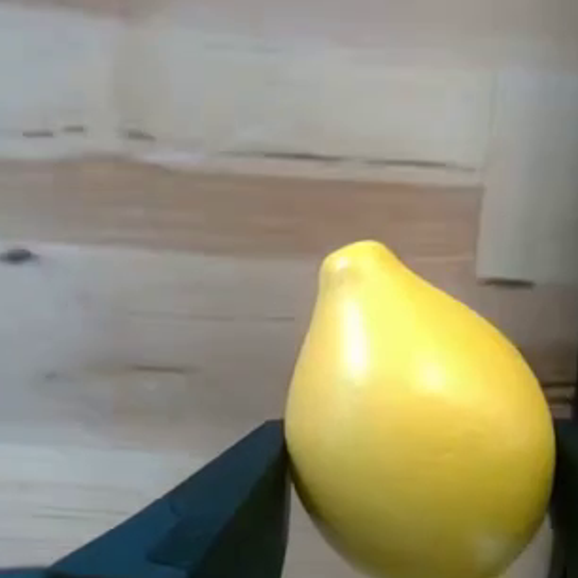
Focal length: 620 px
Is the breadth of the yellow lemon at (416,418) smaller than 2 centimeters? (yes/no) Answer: No.
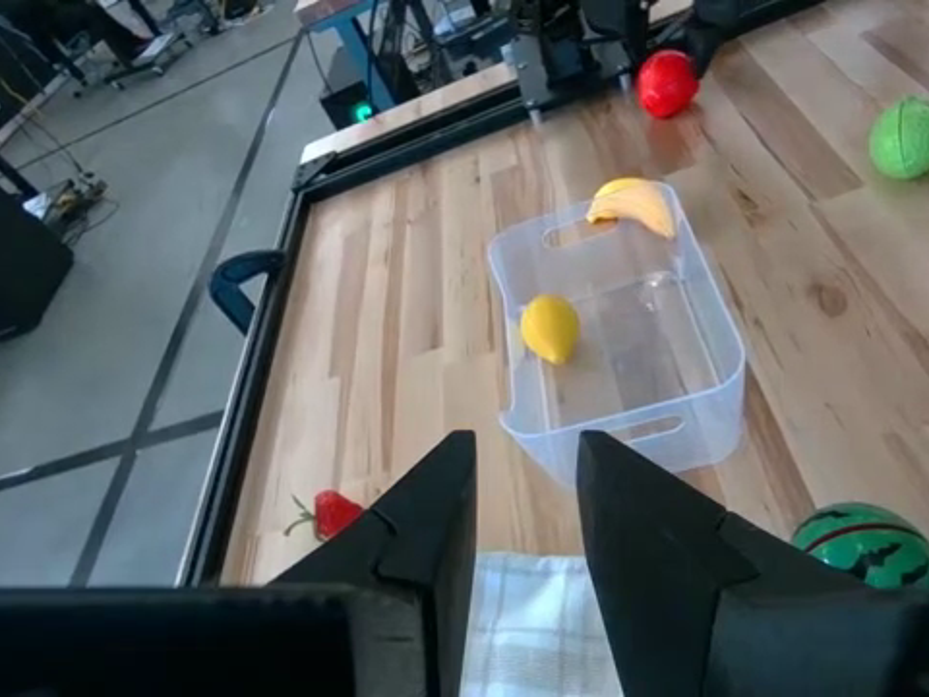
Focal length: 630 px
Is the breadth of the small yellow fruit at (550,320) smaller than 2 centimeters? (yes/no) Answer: No.
